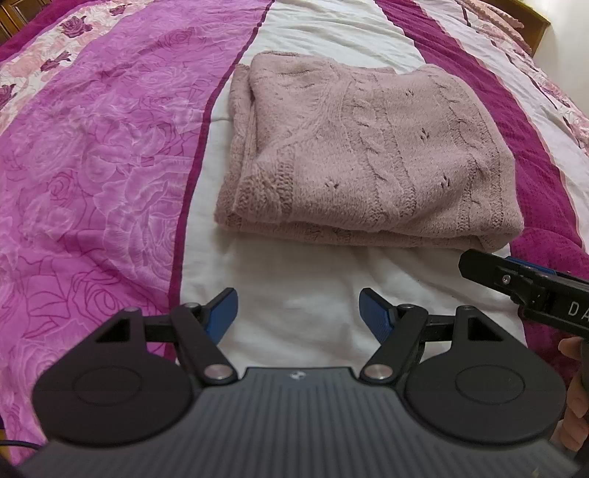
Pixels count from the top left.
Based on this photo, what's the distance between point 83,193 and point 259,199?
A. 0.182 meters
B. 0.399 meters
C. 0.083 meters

A.

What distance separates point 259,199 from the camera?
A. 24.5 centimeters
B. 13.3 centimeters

B.

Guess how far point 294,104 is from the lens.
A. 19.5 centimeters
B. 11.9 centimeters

A.

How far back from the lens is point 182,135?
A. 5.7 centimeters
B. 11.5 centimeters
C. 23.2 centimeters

C.

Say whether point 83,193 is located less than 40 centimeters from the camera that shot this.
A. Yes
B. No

A.

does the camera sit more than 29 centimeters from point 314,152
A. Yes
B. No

B.

